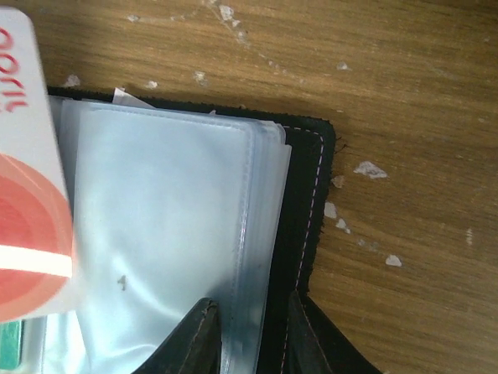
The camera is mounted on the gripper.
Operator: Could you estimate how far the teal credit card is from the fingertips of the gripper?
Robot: Roughly 8.4 centimetres
